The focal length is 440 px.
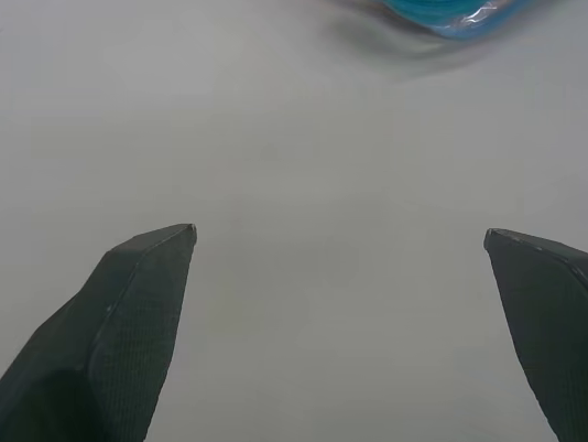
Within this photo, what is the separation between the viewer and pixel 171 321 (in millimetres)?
85

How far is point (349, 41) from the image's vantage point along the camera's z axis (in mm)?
189

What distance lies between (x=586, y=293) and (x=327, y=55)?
15.2 cm

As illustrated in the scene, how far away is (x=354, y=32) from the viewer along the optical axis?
0.190 m

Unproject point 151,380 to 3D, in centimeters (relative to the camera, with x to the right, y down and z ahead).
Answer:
(-2.4, 2.7, 7.4)

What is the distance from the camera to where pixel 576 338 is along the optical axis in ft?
0.218

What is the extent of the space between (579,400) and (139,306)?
0.071 metres

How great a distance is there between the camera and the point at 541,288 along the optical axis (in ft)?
0.251

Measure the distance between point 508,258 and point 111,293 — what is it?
0.252 feet

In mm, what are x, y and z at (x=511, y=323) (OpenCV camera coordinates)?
(45, 21, 88)

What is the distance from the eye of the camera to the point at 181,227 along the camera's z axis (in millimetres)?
98

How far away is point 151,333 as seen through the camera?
0.074 m

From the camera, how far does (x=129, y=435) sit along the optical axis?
67mm

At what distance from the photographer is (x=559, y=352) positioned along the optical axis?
2.78 inches

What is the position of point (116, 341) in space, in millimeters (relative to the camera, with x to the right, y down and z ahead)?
(-25, 17, 63)
